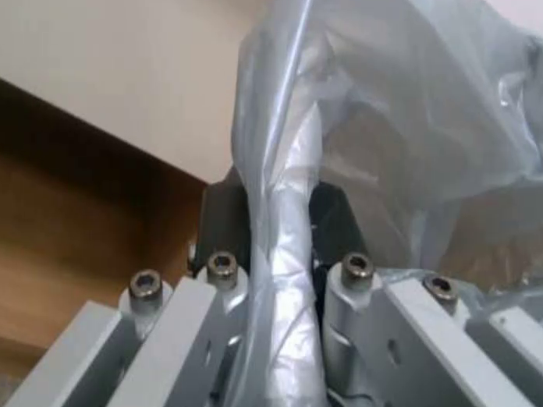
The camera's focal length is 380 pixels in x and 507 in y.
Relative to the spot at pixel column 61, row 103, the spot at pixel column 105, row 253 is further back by 23.1 cm.
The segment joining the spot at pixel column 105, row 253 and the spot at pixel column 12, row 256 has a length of 10.6 cm.
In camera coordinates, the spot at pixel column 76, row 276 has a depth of 43.1 cm.
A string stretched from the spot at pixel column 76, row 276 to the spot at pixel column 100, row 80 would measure 25.4 cm.
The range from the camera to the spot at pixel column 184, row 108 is 26.5 cm.
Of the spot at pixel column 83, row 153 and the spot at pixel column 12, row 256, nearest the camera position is the spot at pixel column 12, row 256.
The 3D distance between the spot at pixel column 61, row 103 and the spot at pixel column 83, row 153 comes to 33.6 cm.
